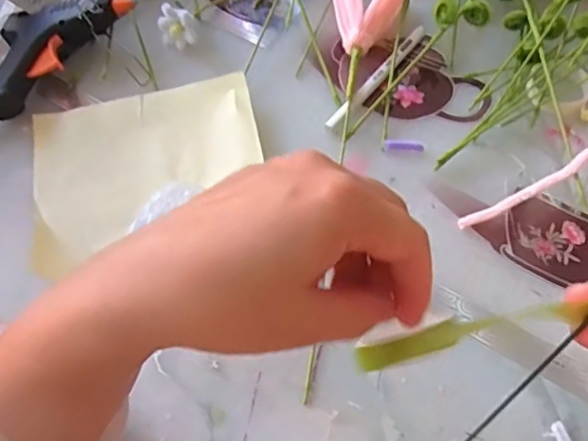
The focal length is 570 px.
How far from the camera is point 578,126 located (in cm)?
44.3

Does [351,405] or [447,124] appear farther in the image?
[447,124]

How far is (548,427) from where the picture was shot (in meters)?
0.325

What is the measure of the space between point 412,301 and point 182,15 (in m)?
0.346

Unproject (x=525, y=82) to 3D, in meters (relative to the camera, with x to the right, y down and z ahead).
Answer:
(0.184, -0.110, 0.449)

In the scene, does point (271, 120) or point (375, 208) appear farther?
point (271, 120)

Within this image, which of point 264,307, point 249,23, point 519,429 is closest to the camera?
point 264,307

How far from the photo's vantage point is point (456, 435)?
327mm

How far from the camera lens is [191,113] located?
17.31 inches

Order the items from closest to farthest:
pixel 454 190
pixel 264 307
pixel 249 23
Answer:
pixel 264 307, pixel 454 190, pixel 249 23

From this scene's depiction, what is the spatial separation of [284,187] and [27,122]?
12.99 inches

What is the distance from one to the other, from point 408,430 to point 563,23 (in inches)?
13.52

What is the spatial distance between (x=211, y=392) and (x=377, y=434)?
0.101m

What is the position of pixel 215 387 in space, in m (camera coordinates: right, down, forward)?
(-0.047, 0.101, 0.344)

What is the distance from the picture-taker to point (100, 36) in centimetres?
47.1

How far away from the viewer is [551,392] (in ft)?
1.109

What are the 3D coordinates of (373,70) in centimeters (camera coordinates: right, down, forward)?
(6.5, -12.3, 46.4)

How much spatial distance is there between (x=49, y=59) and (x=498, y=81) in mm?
353

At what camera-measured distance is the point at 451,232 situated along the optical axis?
0.401m

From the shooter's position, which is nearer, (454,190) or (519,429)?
(519,429)

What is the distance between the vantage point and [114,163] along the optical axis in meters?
0.420

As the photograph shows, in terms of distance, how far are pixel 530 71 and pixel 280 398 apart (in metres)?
0.318

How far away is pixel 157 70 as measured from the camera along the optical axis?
474 mm
